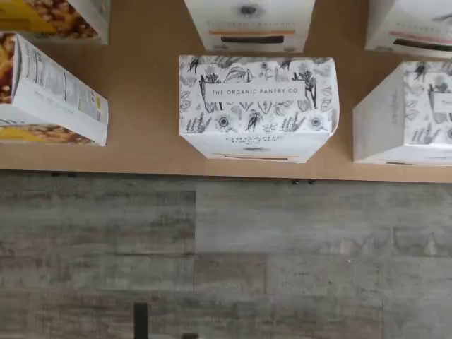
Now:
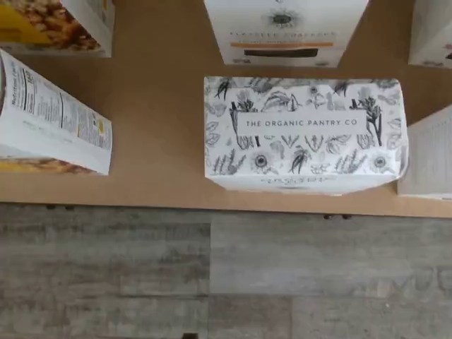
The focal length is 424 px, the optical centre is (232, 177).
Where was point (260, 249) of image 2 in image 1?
[239, 213]
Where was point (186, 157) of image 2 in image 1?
[173, 131]
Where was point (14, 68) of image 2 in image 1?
[28, 49]
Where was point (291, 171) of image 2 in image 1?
[247, 129]
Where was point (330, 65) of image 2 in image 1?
[297, 50]
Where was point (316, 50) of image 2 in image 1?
[282, 37]
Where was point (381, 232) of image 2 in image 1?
[344, 198]
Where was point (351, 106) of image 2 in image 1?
[293, 78]
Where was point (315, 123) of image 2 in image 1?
[265, 91]
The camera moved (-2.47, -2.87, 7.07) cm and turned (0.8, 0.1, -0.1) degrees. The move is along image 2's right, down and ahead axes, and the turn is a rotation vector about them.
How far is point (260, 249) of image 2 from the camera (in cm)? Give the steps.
In image 1: (239, 213)
Lens distortion: small
With the camera's turn undone = (239, 213) rotated by (-0.8, -0.1, 0.1) degrees = (238, 219)
Parallax in y = 219 − 249 = -30 px
Pixels from centre = 219 − 177 = 42 px
Depth = (focal length × move down − pixels from centre × move ahead) ÷ parallax = (424 × (-2.87) − 42 × 7.07) ÷ (-30) = (-1216.88 − 296.94) ÷ (-30) = -1513.82 ÷ (-30) = 50.5 cm
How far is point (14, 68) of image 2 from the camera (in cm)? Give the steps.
In image 1: (28, 49)
Lens distortion: small
With the camera's turn undone = (28, 49) rotated by (-0.8, -0.1, 0.1) degrees = (28, 55)
Parallax in x = 28 − 14 = 14 px
Pixels from centre = 28 − 232 = -204 px
Depth = (focal length × move right − pixels from centre × move ahead) ÷ parallax = (424 × (-2.47) − (-204) × 7.07) ÷ 14 = (-1047.28 − (-1442.28)) ÷ 14 = 395 ÷ 14 = 28.2 cm
